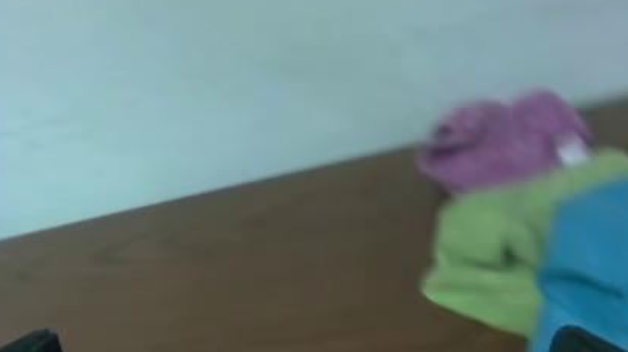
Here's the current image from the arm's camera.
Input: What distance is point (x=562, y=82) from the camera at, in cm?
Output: The depth is 61.7 cm.
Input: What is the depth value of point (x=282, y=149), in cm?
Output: 66.8 cm, roughly.
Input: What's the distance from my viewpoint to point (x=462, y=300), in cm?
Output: I'd estimate 38.3 cm.
